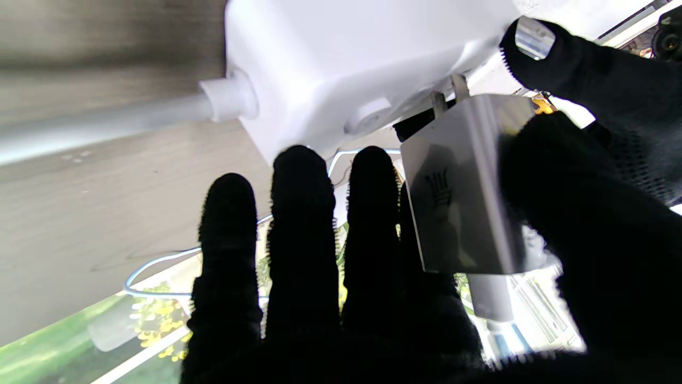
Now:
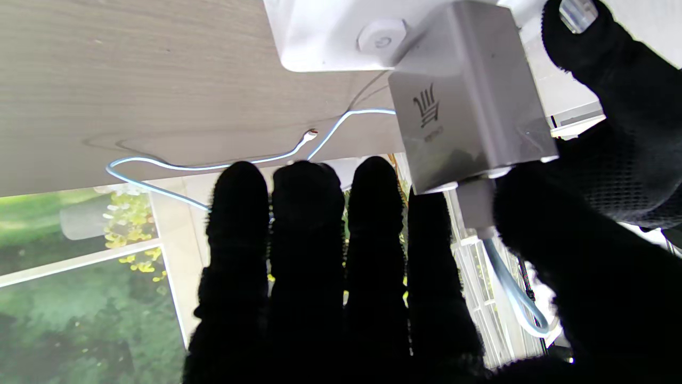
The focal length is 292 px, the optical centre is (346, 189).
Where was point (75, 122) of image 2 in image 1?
[82, 256]
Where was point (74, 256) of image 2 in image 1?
[114, 366]
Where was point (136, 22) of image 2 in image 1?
[117, 164]
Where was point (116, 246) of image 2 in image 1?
[152, 343]
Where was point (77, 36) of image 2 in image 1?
[63, 196]
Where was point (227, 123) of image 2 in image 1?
hidden
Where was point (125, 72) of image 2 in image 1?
[118, 203]
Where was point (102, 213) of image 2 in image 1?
[128, 315]
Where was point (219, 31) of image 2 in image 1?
[200, 139]
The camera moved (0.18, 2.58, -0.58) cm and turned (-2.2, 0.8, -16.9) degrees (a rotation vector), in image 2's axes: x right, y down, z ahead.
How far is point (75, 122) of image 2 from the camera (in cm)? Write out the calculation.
Match in image 1: (82, 256)
Lens distortion: small
Corrected for the turn = (82, 256) rotated by (2.2, -0.8, 16.9) degrees = (69, 165)
Parallax in y = 165 − 122 = 43 px
Pixels from centre = 165 − 189 = -24 px
Depth = (focal length × move down − pixels from centre × move ahead) / parallax = (292 × 2.58 − (-24) × (-0.58)) / 43 = (753.36 − 13.92) / 43 = 739.44 / 43 = 17.2 cm
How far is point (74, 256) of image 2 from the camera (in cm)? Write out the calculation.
Match in image 1: (114, 366)
Lens distortion: small
Corrected for the turn = (114, 366) rotated by (2.2, -0.8, 16.9) degrees = (72, 279)
Parallax in y = 279 − 256 = 23 px
Pixels from centre = 279 − 189 = 90 px
Depth = (focal length × move down − pixels from centre × move ahead) / parallax = (292 × 2.58 − 90 × (-0.58)) / 23 = (753.36 − (-52.2)) / 23 = 805.56 / 23 = 35.0 cm
